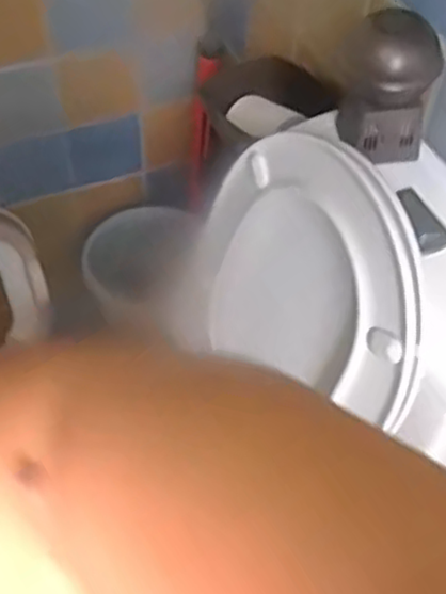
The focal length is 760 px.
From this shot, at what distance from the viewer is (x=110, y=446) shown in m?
0.167

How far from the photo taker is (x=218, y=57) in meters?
1.215

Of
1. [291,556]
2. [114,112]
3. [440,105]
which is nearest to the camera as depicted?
[291,556]

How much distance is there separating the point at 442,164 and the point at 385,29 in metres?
0.160

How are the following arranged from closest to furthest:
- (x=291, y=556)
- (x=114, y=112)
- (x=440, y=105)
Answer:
(x=291, y=556) → (x=440, y=105) → (x=114, y=112)

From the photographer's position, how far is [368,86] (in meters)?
0.750

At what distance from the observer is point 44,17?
120.0 cm

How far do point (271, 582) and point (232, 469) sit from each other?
24mm

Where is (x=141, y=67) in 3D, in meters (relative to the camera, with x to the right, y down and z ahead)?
(-0.141, -0.396, 1.296)

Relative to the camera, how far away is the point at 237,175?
0.862m

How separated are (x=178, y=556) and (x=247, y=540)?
15 millimetres

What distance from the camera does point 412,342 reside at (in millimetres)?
679

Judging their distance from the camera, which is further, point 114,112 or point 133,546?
point 114,112

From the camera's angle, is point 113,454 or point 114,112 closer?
point 113,454

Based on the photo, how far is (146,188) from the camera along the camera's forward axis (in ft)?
4.841

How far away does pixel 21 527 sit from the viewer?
0.557ft

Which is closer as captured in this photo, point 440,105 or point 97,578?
point 97,578

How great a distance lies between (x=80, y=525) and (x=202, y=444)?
0.033 meters

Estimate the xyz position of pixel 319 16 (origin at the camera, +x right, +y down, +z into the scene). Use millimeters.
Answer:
(129, -377, 1017)

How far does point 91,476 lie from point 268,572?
0.142ft

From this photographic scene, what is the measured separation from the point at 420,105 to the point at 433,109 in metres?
0.030

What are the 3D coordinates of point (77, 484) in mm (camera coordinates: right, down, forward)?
(-32, 42, 167)

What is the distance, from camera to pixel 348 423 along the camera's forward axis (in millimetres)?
160
